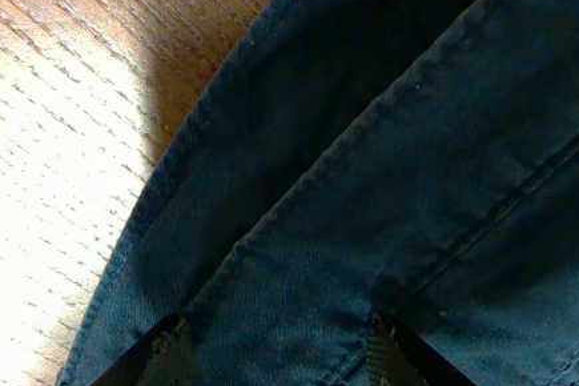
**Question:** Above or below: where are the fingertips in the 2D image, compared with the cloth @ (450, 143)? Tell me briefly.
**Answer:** The fingertips appear below the cloth @ (450, 143) in the 2D image.

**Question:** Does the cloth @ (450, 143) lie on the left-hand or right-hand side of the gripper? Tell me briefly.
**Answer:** Confirmed: right.

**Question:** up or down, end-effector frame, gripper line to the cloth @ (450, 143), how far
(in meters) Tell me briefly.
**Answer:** 0.035 m up relative to the gripper axis.

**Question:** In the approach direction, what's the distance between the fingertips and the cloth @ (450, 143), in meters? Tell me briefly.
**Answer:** About 0.026 m.

